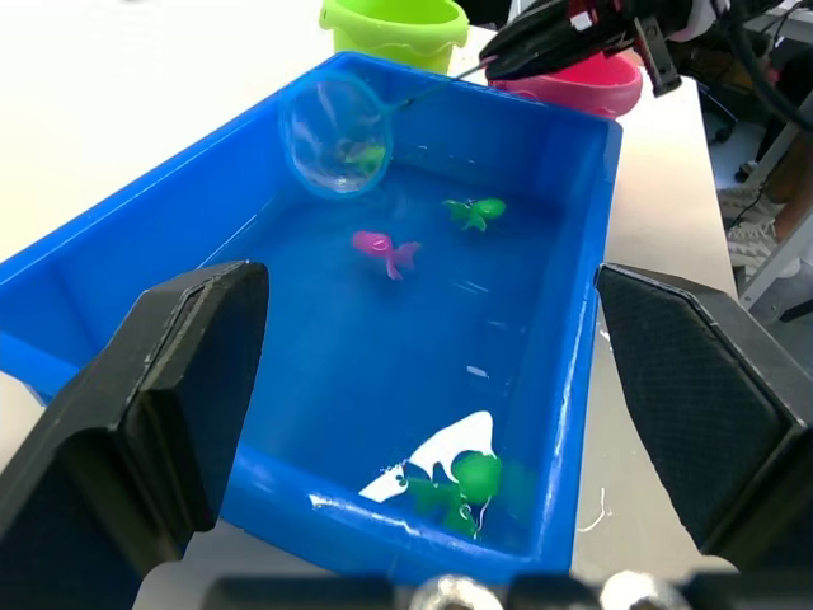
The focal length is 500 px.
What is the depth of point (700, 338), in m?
0.067
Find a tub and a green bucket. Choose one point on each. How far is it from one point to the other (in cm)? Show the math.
Tub: at (578, 319), depth ≈ 17.3 cm
Green bucket: at (391, 26), depth ≈ 33.3 cm
Offset in the image plane ≈ 20.5 cm
Depth offset = 33.3 − 17.3 = 16.0 cm
Straight-line distance = √(offset in the image plane² + depth offset²) = √(20.5² + 16.0²) = 26.0 cm
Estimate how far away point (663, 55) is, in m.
0.289
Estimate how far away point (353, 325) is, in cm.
24.8
